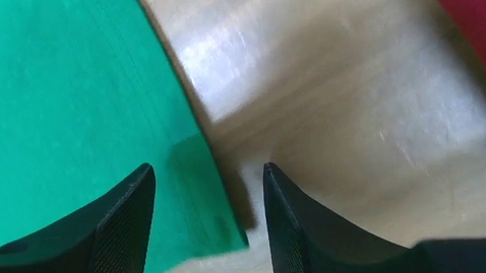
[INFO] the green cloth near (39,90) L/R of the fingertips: left
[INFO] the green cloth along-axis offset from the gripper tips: 4.1cm
